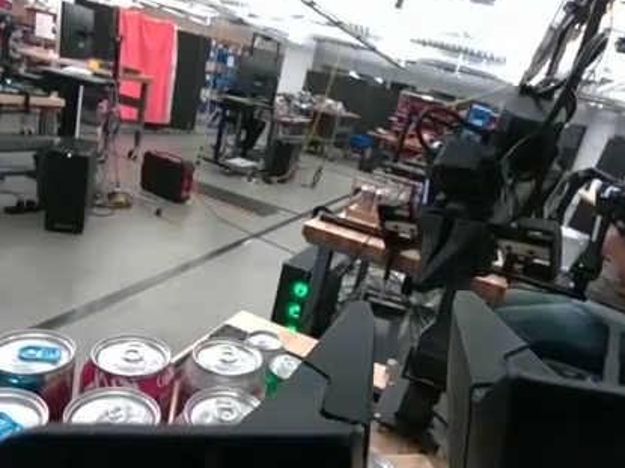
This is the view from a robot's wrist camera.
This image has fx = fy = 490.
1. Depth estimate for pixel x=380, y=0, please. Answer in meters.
5.041m
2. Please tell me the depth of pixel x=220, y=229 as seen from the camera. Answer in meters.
4.138m
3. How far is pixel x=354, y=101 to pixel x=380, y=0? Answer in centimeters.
107.3cm
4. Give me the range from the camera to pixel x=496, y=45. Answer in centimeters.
478.7cm
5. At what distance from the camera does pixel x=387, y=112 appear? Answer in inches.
218.1in
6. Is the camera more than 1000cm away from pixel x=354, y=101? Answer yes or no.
No
